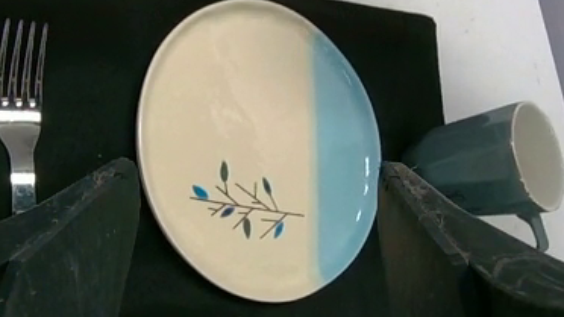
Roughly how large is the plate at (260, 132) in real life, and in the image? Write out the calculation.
True span ≈ 20.6 cm
Edge pixels: (258, 0), (258, 299)
Span in the image = 299 − 0 = 299 px
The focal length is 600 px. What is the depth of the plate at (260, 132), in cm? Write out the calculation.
Distance from the camera = focal length × true span ÷ span in the image = 600 × 20.6 ÷ 299 = 41.3 cm
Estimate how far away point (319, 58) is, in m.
0.464
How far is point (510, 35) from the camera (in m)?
0.706
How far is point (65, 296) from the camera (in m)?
0.098
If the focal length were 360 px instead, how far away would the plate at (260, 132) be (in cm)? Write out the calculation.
Distance from the camera = focal length × true span ÷ span in the image = 360 × 20.6 ÷ 299 = 24.8 cm
